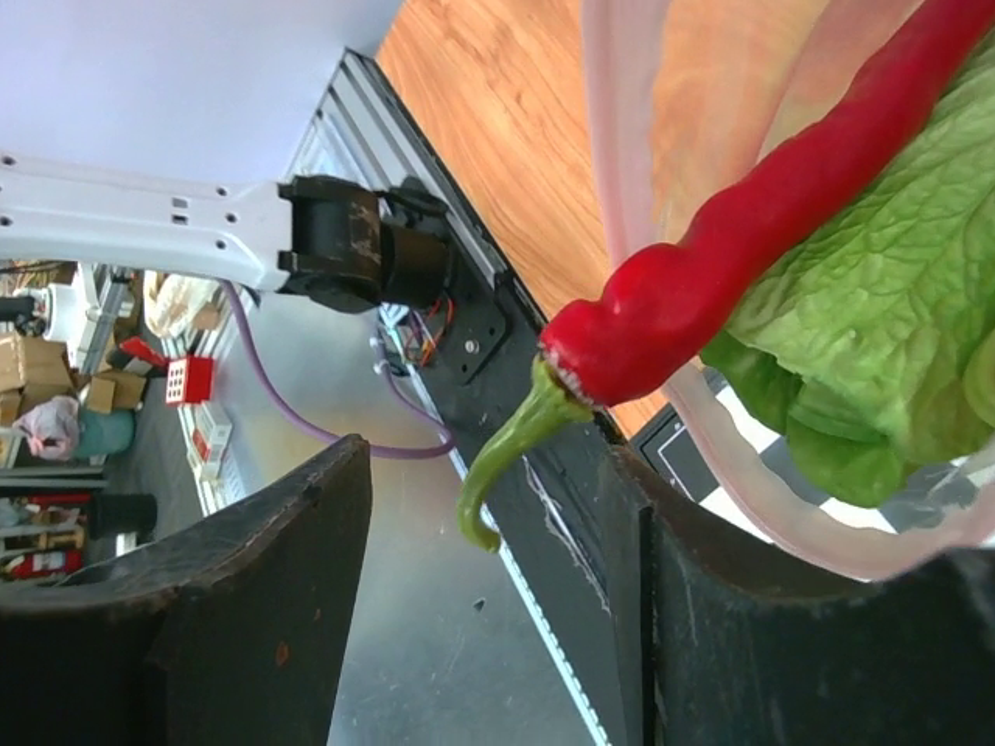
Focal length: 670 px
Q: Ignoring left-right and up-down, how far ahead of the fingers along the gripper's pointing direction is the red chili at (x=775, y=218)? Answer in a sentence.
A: The forward offset of the red chili at (x=775, y=218) from the gripper's fingertips along the approach axis is 1.4 inches.
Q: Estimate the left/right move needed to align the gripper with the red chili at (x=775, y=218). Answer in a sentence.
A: Centering the tool tip on the red chili at (x=775, y=218) calls for a sideways translation of 2.5 inches right.
